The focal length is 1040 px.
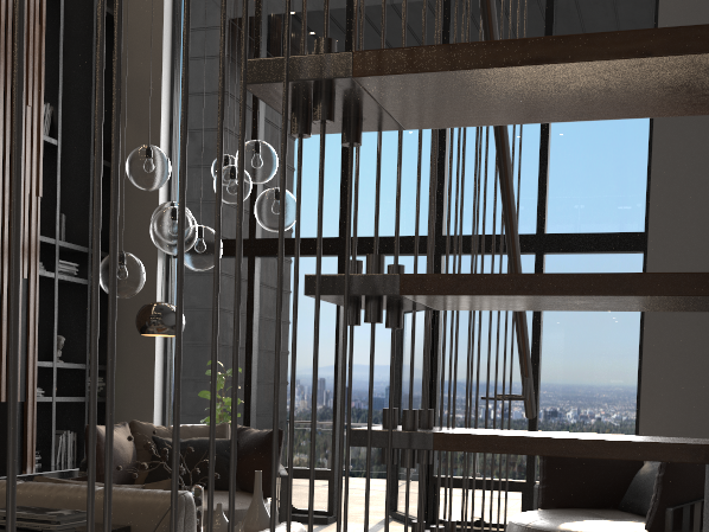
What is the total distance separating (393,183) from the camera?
9280mm

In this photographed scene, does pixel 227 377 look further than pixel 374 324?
Yes

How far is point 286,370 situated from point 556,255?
2.57 metres

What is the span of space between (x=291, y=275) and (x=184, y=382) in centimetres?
143

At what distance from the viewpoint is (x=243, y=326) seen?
9.54 m

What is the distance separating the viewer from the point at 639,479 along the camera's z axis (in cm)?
679

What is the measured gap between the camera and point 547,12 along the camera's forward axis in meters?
8.96

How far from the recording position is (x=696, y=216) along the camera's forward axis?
27.0ft

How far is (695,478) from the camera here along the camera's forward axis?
6057 mm

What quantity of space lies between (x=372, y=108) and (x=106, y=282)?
13.5 ft

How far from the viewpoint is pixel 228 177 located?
5123mm

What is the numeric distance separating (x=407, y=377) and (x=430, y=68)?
8393mm

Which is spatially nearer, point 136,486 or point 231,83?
point 136,486

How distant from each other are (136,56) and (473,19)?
3059 millimetres

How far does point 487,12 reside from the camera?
6.71ft

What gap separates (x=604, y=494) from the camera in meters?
7.06

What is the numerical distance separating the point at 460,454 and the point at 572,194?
234 cm

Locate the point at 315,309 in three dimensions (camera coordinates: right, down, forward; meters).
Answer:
(-0.05, 0.05, 1.26)

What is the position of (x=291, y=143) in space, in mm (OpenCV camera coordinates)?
(-572, -1072, 9611)

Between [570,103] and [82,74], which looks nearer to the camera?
[570,103]

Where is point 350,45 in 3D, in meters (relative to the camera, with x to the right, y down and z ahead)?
(-0.04, -1.88, 9.44)

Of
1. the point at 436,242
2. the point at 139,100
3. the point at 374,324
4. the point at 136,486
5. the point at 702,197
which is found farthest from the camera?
the point at 139,100

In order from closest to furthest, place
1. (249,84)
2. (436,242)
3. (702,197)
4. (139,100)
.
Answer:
(249,84) → (702,197) → (436,242) → (139,100)
